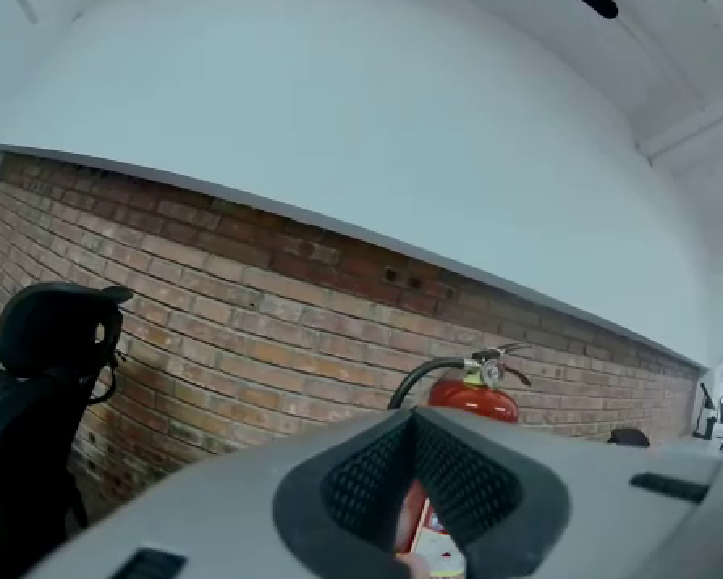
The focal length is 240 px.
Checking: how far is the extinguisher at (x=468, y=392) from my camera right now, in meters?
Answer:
0.277 m
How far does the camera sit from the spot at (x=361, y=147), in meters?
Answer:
0.578 m
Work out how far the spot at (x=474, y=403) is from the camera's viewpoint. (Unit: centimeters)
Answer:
26.2 cm
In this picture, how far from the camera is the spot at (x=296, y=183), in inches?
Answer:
21.8 in
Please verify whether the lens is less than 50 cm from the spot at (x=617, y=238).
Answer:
no
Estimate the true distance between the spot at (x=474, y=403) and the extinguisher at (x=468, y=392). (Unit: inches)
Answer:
0.7 in
